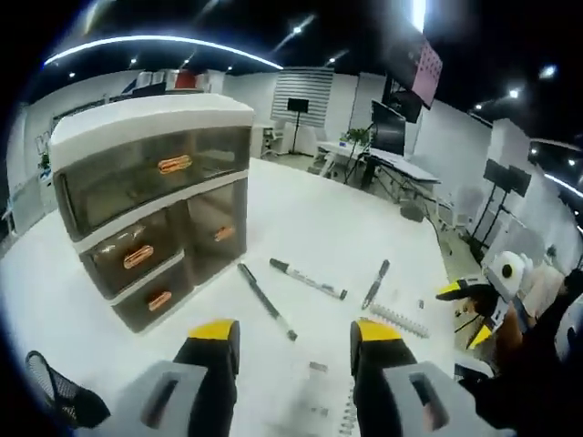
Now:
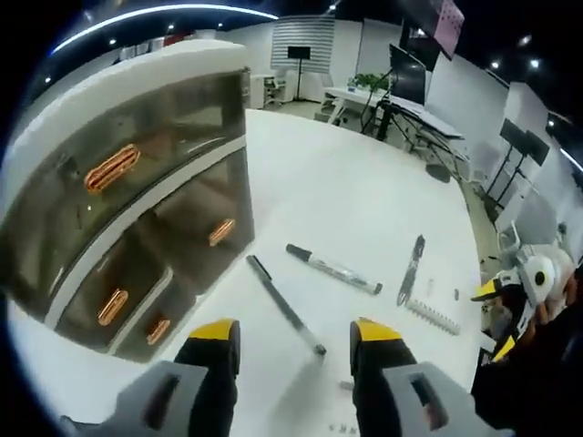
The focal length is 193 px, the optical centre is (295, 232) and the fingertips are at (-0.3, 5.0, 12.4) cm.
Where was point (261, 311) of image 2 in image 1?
[246, 303]
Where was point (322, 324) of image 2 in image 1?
[296, 316]
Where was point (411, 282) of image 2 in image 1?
[374, 292]
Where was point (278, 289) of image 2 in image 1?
[261, 289]
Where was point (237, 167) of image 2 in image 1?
[239, 193]
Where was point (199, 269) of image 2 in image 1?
[200, 266]
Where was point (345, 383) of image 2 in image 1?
[315, 364]
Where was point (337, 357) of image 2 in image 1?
[307, 341]
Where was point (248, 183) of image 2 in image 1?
[246, 206]
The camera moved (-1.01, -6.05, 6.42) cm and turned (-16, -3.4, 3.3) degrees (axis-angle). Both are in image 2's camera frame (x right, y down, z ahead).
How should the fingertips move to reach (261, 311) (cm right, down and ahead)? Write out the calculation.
Same point in image 1: (246, 303)
Lens distortion: small
Without the rotation = (246, 303) rotated by (16, 3.4, -3.3) degrees = (263, 248)
Shift in y = 248 − 311 = -63 px
Pixels from centre = 248 − 232 = 16 px
Depth = (focal length × move down − pixels from centre × move ahead) ÷ shift = (193 × (-6.05) − 16 × 6.42) ÷ (-63) = (-1167.65 − 102.72) ÷ (-63) = -1270.37 ÷ (-63) = 20.2 cm
Right of the camera ≈ -3.7 cm
Down from the camera ≈ 9.0 cm
From the fingertips = (right, down, depth) − fingertips = (-3.7, 9.0, 20.2) − (-0.3, 5.0, 12.4) = (-3.4, 4.0, 7.8) cm
Would the fingertips close on that exact spot? no
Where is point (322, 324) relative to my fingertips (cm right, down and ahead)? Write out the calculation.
Same point in image 1: (296, 316)
Lens distortion: small
Without the rotation = (296, 316) rotated by (16, 3.4, -3.3) degrees = (310, 257)
Shift in y = 257 − 324 = -67 px
Pixels from centre = 257 − 232 = 25 px
Depth = (focal length × move down − pixels from centre × move ahead) ÷ shift = (193 × (-6.05) − 25 × 6.42) ÷ (-67) = (-1167.65 − 160.5) ÷ (-67) = -1328.15 ÷ (-67) = 19.8 cm
Right of the camera ≈ 3.2 cm
Down from the camera ≈ 10.4 cm
From the fingertips = (right, down, depth) − fingertips = (3.2, 10.4, 19.8) − (-0.3, 5.0, 12.4) = (3.5, 5.4, 7.4) cm
Would the fingertips close on that exact spot? no
